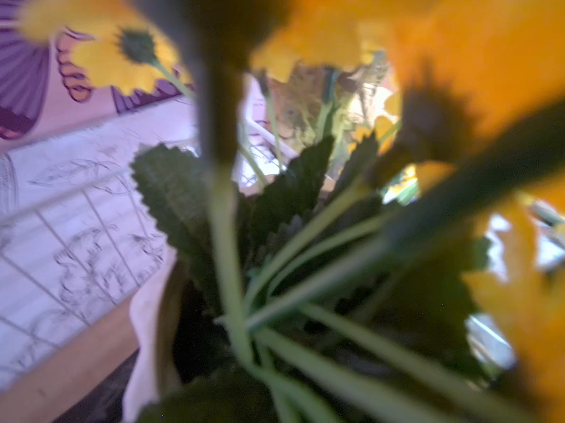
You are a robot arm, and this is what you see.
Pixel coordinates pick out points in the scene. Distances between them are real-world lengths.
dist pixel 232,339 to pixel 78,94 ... 28.2 cm
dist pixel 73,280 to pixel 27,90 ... 17.5 cm
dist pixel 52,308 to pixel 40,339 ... 1.5 cm
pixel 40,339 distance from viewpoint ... 12.2 cm
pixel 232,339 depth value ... 6.2 cm
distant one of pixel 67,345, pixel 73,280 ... pixel 73,280
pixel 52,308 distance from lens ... 13.2 cm
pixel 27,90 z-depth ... 20.5 cm
